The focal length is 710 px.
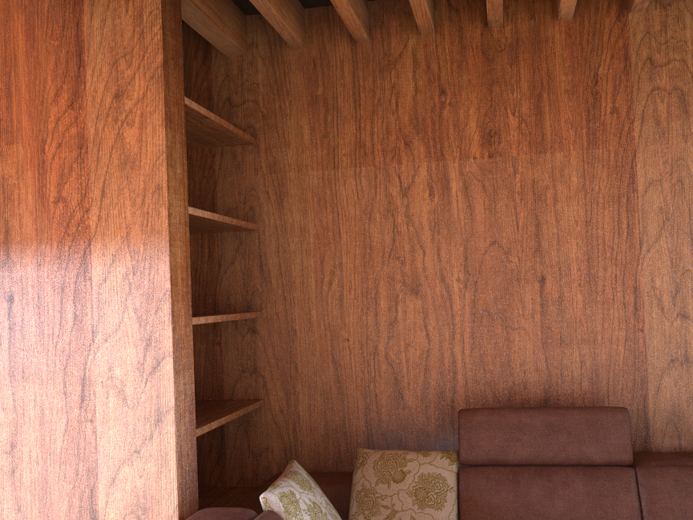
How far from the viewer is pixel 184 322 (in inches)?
93.3

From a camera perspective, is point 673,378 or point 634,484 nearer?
point 634,484

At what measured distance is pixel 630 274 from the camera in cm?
277

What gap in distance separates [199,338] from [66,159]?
106cm

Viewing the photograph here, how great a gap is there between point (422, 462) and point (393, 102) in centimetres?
148

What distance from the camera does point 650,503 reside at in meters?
2.40

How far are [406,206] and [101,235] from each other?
1.23 metres

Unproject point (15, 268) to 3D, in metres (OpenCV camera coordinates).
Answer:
(-1.10, 0.03, 2.42)

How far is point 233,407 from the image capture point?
2.88 meters

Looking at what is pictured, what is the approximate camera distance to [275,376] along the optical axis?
3.08 m

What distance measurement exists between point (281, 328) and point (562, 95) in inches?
59.9

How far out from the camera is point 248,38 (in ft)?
10.4

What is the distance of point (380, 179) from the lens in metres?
3.01

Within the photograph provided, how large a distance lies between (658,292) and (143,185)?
1.96m

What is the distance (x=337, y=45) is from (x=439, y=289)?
1.14 metres

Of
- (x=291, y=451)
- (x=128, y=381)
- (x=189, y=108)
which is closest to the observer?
(x=128, y=381)

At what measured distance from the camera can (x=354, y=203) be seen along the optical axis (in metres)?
3.03

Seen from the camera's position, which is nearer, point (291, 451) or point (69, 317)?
point (69, 317)

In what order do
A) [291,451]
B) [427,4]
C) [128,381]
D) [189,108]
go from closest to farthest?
1. [128,381]
2. [189,108]
3. [427,4]
4. [291,451]

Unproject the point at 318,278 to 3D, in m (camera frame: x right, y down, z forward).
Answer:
(-0.12, 0.08, 3.05)

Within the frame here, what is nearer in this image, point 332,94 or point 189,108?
point 189,108

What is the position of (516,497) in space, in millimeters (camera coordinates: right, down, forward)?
(610, 851, 2509)

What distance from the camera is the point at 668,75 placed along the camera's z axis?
2.77 metres
